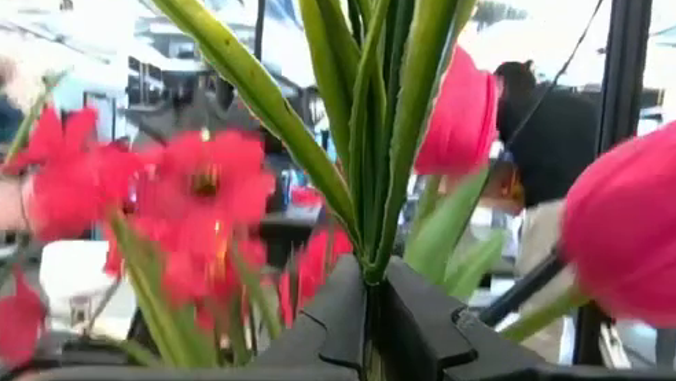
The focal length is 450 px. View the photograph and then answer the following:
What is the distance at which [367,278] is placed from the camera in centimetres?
9.1

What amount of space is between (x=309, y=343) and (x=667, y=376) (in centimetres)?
4.3

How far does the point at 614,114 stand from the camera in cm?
54.9

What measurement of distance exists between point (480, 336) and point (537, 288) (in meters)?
0.568

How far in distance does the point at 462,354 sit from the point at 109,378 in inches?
1.79

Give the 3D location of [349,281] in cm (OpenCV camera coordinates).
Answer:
(0.2, 1.8, 8.8)

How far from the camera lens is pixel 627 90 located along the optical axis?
1.783 ft

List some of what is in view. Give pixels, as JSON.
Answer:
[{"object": "green stem", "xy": [370, 189]}]

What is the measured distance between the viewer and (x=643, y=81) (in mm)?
548

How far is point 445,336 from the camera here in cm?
6.6

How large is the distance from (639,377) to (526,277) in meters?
0.596

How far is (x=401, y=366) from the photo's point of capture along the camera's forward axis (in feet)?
0.260

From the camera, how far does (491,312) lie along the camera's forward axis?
0.580 m

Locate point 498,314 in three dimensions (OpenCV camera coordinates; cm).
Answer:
(20.8, 16.1, 57.6)

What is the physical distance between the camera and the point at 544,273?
0.572 meters
